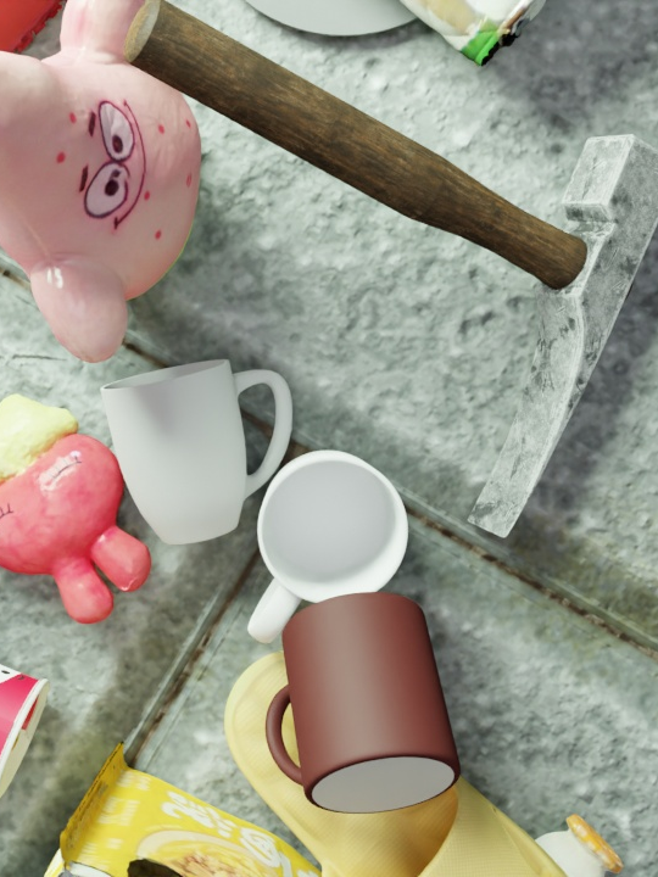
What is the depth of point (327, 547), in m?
0.56
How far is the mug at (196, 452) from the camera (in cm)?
61.6
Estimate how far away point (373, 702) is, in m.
0.51
